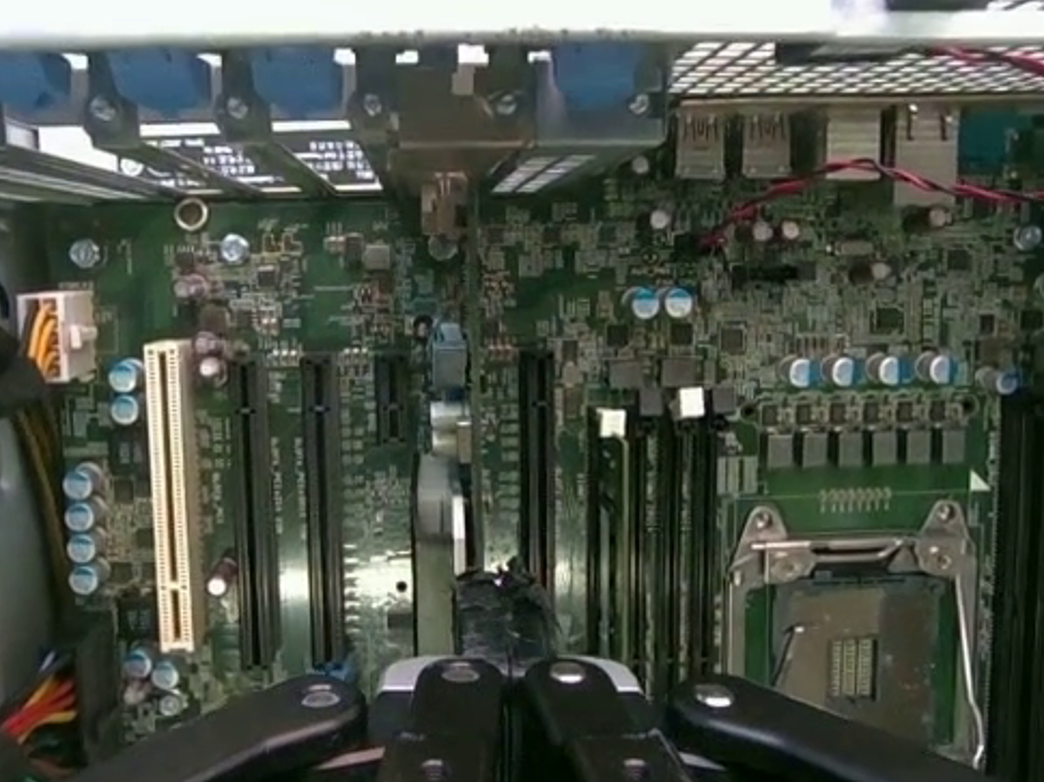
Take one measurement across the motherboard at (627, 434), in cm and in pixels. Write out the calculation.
True span ≈ 27.4 cm
Edges: (63, 416), (997, 447)
Span in the image = √((997 − 63)² + (447 − 416)²) = 935 px
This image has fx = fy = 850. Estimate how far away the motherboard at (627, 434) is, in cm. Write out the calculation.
Distance from the camera = focal length × true span / span in the image = 850 × 27.4 / 935 = 24.9 cm
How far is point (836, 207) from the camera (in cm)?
24.2
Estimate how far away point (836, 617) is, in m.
0.25
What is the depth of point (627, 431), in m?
0.24
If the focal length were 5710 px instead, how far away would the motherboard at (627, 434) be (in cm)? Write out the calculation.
Distance from the camera = focal length × true span / span in the image = 5710 × 27.4 / 935 = 167.3 cm
